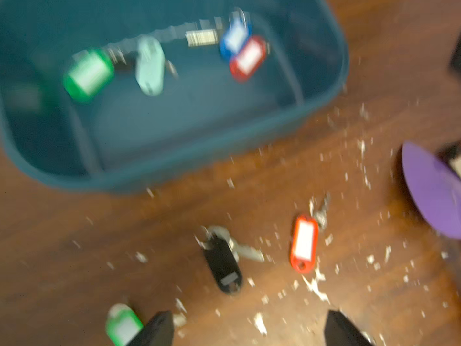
<question>What's the lateral misalignment of the green key tag at (150,63) relative to the jaws, in mm?</question>
<answer>Looks like 92 millimetres to the left.</answer>
<question>What's the lateral misalignment of the red tag at (249,59) relative to the jaws, in mm?</question>
<answer>Looks like 5 millimetres to the right.</answer>
<question>How far does the hand have to reach forward to get level with the red tag at (249,59), in mm?</question>
<answer>Approximately 198 millimetres.</answer>
<question>what's the forward distance to the green key tag at (150,63) from the fingertips along the tool axis
(in mm)</question>
<answer>180 millimetres more.</answer>
<question>For alignment with the green key tag at (150,63), how much vertical motion in the tool frame does the gripper need, in mm?</question>
<answer>A correction of 96 millimetres up.</answer>
